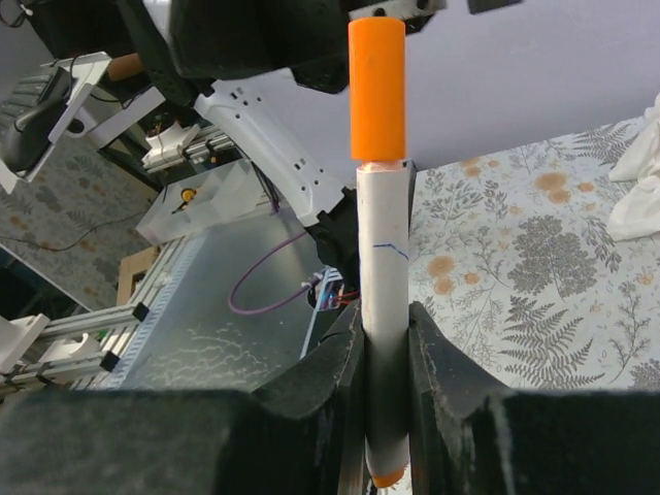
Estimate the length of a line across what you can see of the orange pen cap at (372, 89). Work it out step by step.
True size ≈ 1.2 cm
Edge pixels: (350, 89), (405, 89)
Size in the image = 405 − 350 = 55 px
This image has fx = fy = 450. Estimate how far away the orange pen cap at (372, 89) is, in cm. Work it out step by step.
Depth = focal length × true size / size in the image = 450 × 1.2 / 55 = 9.8 cm
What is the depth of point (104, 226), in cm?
223.9
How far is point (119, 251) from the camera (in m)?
2.27
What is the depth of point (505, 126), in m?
0.80
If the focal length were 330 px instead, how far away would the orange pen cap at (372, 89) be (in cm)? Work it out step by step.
Depth = focal length × true size / size in the image = 330 × 1.2 / 55 = 7.2 cm
